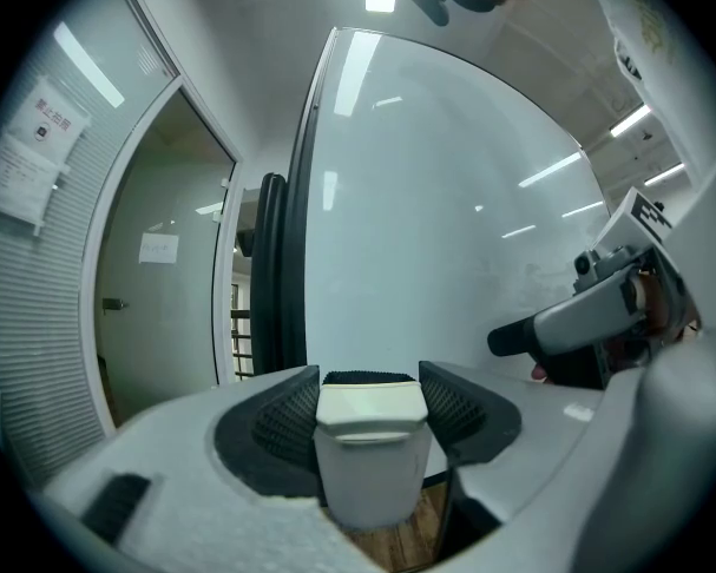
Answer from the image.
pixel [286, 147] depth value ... 1393 millimeters
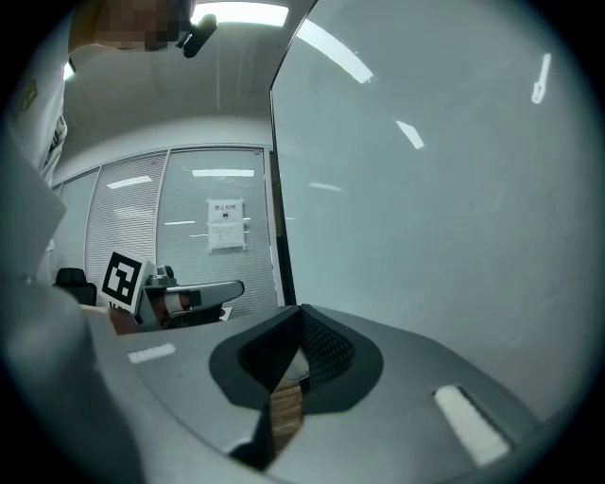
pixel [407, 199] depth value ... 88 millimeters
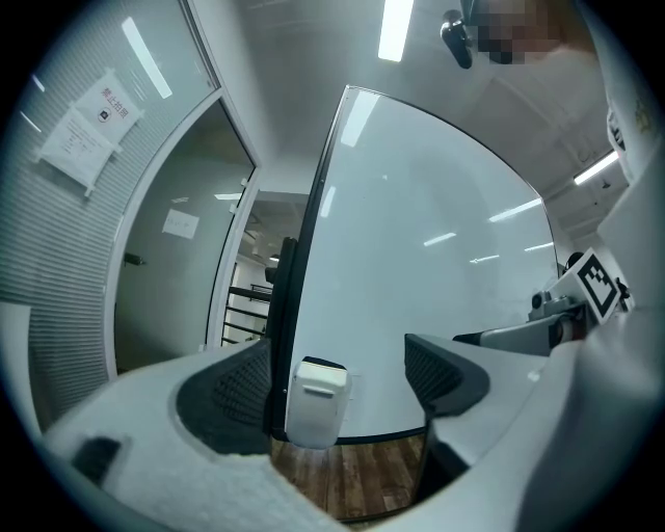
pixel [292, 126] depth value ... 1482 millimeters
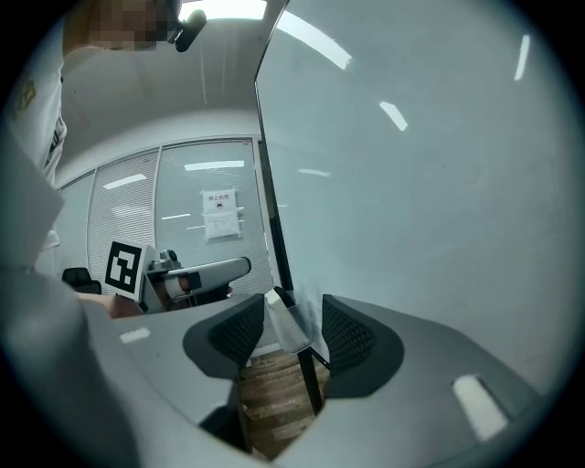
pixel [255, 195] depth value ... 1344 millimeters
